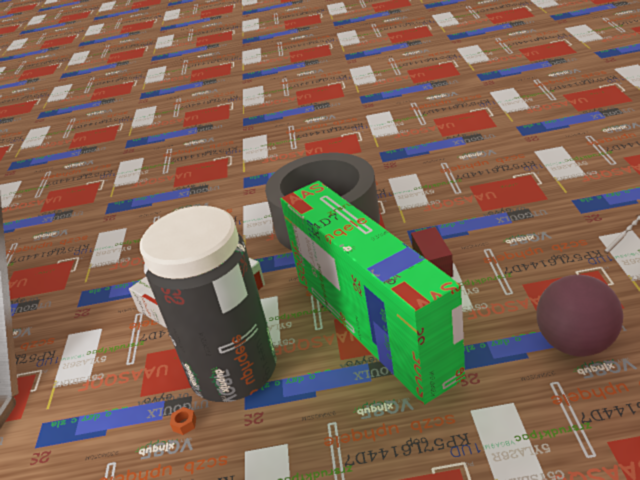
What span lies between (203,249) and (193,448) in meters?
0.15

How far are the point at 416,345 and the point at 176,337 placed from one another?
0.16 m

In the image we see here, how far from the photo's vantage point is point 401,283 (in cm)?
43.2

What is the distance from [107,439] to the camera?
48.3 centimetres

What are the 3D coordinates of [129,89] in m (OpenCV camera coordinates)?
(-0.293, -0.231, 1.030)

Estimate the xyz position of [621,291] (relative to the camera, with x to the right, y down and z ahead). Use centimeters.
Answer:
(23.4, 4.0, 52.0)

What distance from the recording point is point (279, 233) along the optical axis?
633 millimetres

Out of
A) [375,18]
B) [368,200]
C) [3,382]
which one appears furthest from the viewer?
[375,18]

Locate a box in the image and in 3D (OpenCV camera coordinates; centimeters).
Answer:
(378, 290), at (3.9, 3.4, 44.5)

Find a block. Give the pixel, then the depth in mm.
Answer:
[433,249], 560 mm

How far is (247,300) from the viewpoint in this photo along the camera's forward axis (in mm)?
453

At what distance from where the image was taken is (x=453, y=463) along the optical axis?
0.42m

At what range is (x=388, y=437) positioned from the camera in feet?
1.47

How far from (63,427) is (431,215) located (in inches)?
14.47

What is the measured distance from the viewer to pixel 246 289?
0.45 m

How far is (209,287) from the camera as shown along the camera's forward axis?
0.42m

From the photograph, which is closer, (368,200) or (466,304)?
(466,304)

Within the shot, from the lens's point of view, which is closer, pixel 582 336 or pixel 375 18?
pixel 582 336

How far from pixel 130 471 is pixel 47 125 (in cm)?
65.8
